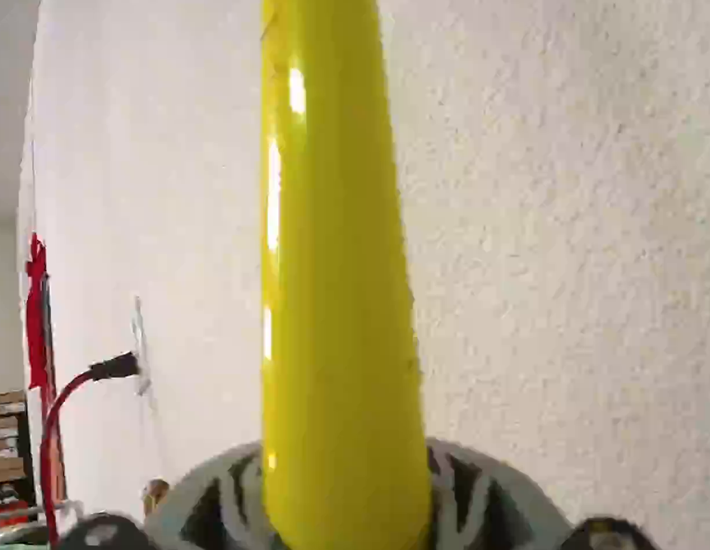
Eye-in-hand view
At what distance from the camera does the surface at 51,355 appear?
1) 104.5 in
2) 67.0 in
2)
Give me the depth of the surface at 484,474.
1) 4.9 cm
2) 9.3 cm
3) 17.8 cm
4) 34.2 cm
2)
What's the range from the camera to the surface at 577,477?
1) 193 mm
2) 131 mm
1)
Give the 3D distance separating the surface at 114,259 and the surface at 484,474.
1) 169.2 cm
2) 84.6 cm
2)
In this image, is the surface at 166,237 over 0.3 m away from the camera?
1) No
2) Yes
2)
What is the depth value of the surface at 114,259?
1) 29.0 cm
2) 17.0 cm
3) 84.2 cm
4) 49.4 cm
3)
